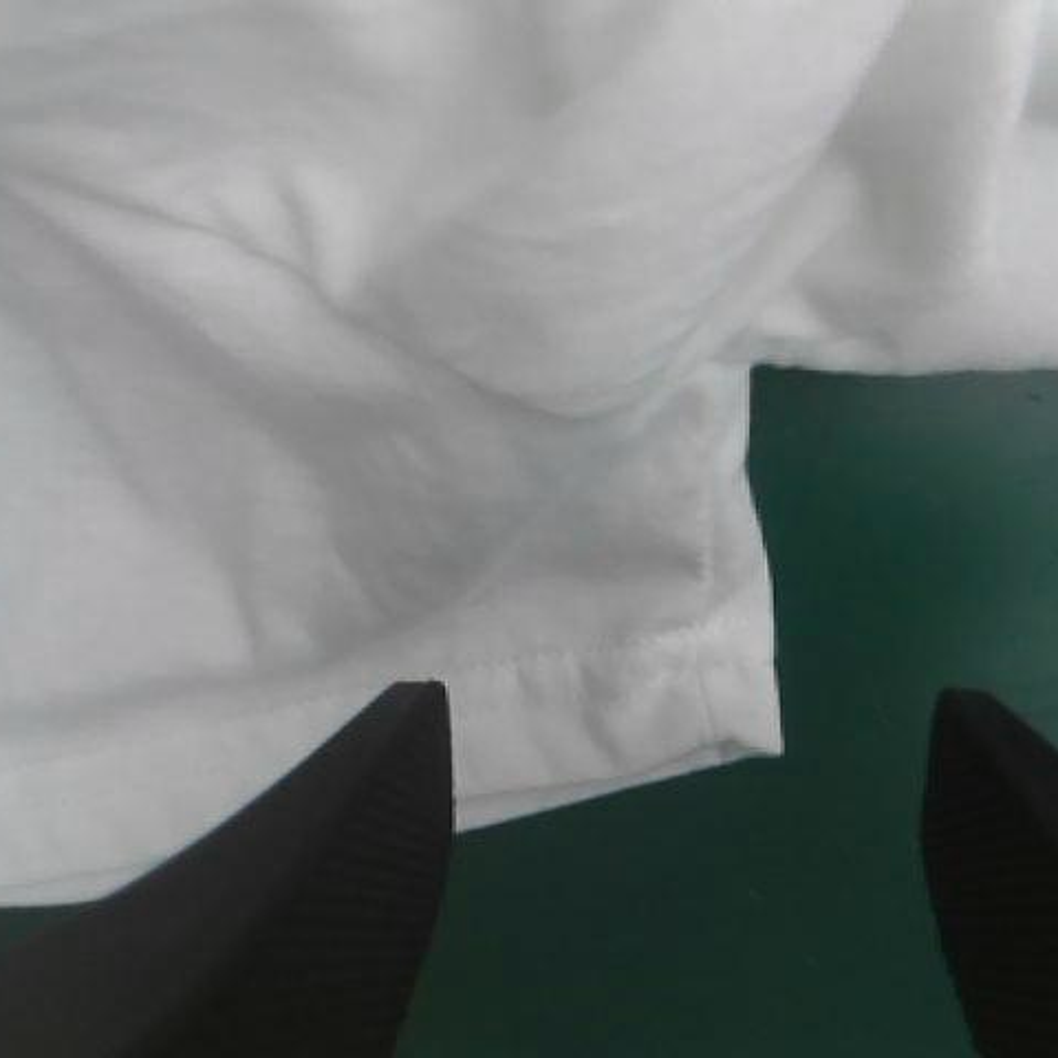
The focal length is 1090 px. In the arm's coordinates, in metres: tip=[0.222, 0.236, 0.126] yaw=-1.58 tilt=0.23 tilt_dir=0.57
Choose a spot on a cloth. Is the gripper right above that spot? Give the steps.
Cloth: pixel (241, 241)
Spot straight below the gripper: (717, 656)
Offset right in the image ≈ -0.067 m
Offset up in the image ≈ 0.057 m
Image right, in the arm's axes = (cos(yaw), sin(yaw)) = (cos(-1.58), sin(-1.58)) = (-0.009, -1.000)
Image up, in the arm's axes = (-sin(yaw), cos(yaw)) = (1.000, -0.009)
Move = offset right × image right + offset up × image up = -0.067 × (-0.009, -1.000) + 0.057 × (1.000, -0.009) = (0.058, 0.066) m
Goal = tip + move = (0.222, 0.236) + (0.058, 0.066) = (0.280, 0.302) m
Length of the move = √(0.058² + 0.066²) = 0.088 m
Lined up (within 0.02 m)? 0.088 ≥ 0.02, so no
